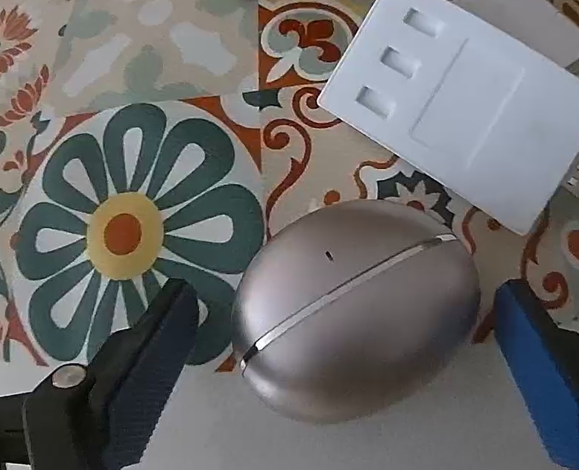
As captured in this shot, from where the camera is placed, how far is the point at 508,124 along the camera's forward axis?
11.4 cm

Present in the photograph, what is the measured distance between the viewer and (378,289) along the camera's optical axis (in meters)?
0.101

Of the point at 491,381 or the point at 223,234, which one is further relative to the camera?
the point at 223,234

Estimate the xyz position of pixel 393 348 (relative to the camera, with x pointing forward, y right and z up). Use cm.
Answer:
(9.8, 2.2, -2.6)

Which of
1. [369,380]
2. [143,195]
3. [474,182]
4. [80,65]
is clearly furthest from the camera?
[80,65]

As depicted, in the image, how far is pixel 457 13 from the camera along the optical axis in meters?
0.114

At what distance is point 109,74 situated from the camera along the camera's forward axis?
16.5cm

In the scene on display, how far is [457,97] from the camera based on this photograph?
11.9cm

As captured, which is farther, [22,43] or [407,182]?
[22,43]

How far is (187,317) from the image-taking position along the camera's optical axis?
11.7cm

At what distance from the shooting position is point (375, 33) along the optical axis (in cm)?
12.5

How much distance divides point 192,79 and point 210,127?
0.079 feet

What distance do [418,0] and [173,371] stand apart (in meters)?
0.122

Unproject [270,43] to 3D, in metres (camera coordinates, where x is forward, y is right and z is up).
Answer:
(0.162, -0.008, 0.071)

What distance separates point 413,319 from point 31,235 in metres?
0.130

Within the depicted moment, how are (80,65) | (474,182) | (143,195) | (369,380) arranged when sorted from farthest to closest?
1. (80,65)
2. (143,195)
3. (474,182)
4. (369,380)

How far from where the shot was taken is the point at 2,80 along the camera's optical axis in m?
0.172

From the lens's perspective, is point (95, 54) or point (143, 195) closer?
point (143, 195)

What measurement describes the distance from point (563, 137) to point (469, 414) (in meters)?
0.083

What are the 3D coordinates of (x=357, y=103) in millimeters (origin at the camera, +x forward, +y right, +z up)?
(131, 20, 39)

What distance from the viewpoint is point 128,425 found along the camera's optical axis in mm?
80

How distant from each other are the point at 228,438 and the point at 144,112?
113 millimetres

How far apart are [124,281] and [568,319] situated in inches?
5.39
